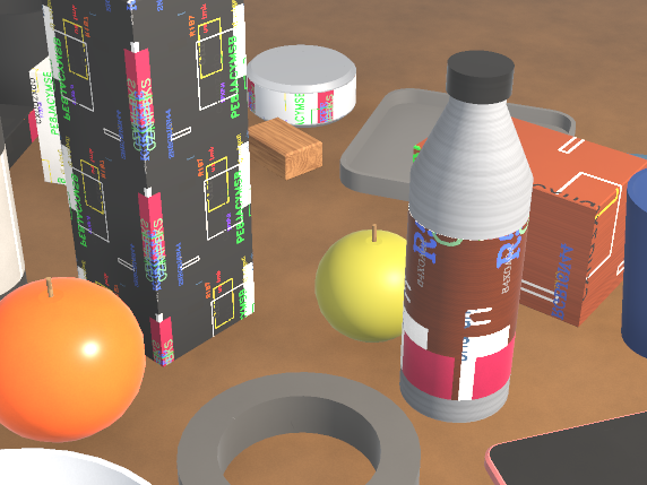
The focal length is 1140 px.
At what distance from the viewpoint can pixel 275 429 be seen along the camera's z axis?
0.571 m

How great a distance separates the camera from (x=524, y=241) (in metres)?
0.540

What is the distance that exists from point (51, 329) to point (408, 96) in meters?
0.435

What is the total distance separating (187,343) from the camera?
62.5 cm

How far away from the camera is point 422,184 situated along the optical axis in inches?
20.57

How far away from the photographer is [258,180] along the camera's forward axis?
79.2 centimetres

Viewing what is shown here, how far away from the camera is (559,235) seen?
62.8 centimetres

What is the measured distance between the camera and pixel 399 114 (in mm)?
873

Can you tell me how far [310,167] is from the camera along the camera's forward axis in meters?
0.800

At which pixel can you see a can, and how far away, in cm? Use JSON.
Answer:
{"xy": [301, 85], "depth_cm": 84.1}

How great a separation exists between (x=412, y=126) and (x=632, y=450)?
369 millimetres

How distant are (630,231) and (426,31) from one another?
471 millimetres

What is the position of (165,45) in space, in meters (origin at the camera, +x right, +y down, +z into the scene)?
(-0.073, -0.092, 0.531)

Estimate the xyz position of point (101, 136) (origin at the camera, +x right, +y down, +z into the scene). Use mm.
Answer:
(-110, -53, 567)

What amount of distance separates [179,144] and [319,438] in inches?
6.39
